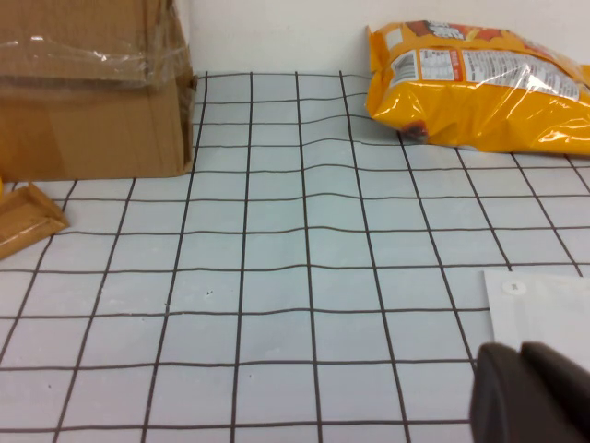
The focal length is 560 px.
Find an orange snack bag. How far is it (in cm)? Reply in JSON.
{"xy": [454, 85], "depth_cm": 46.9}
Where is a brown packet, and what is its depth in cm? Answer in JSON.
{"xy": [31, 217], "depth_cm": 42.3}
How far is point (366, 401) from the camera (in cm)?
33.3
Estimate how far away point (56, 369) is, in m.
0.345
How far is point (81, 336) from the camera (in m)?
0.362
